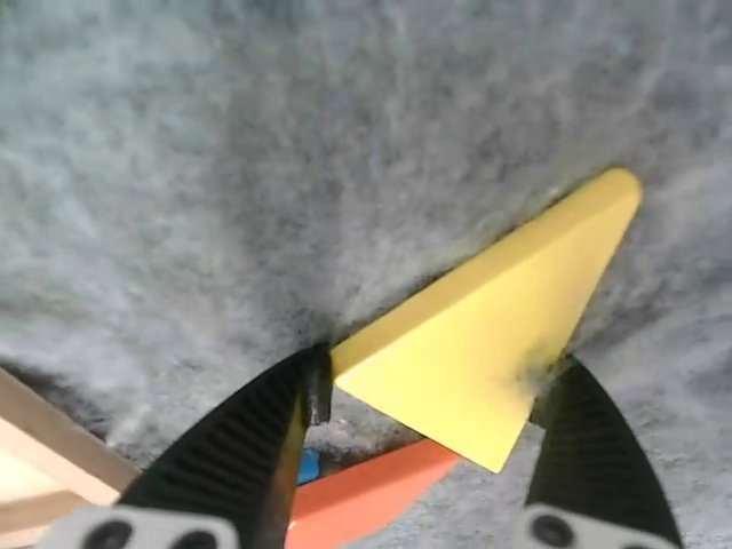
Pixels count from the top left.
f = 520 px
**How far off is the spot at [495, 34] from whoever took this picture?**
about 2.6 inches

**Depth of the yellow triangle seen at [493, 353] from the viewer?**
about 4.2 inches

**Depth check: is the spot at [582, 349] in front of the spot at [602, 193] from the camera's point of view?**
no

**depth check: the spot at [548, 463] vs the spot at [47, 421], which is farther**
the spot at [47, 421]

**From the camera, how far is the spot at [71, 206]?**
about 3.2 inches

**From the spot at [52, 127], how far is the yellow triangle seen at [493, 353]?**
about 3.4 inches

